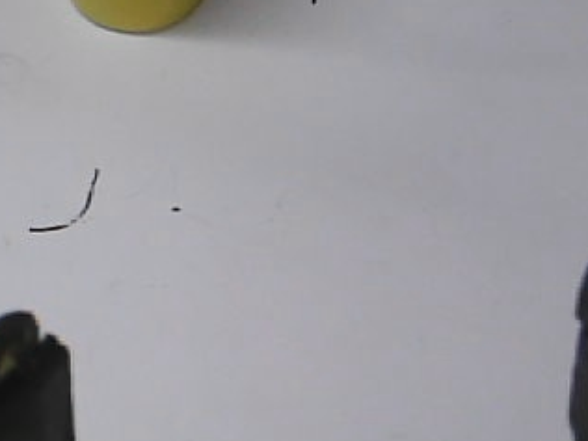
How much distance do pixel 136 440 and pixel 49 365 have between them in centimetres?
22.5

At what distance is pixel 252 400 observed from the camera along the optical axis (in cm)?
33.6

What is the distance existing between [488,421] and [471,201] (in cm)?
9.1

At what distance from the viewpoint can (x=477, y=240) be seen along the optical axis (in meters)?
0.377

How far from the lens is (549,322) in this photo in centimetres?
36.4

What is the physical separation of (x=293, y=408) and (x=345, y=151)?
4.40 inches

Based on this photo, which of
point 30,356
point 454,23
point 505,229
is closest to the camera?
point 30,356

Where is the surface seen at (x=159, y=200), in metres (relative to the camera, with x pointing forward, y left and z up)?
(0.370, 0.054, 0.008)

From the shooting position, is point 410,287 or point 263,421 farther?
point 410,287

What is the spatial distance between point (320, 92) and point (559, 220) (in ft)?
0.378

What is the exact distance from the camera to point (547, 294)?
0.369m

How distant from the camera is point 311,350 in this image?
348 mm

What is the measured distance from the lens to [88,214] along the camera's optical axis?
0.363m

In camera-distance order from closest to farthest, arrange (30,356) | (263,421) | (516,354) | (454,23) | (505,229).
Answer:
(30,356) → (263,421) → (516,354) → (505,229) → (454,23)

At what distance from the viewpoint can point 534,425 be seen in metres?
0.344

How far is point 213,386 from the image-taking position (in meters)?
0.337

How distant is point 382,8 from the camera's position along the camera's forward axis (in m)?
0.431

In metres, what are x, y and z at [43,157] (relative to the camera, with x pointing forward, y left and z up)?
(0.373, 0.102, 0.026)

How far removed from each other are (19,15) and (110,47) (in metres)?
0.044

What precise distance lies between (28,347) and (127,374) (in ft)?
0.783

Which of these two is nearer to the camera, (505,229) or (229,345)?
(229,345)

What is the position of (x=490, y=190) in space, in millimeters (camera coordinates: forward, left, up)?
(389, -83, 13)

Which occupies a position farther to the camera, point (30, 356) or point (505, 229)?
point (505, 229)
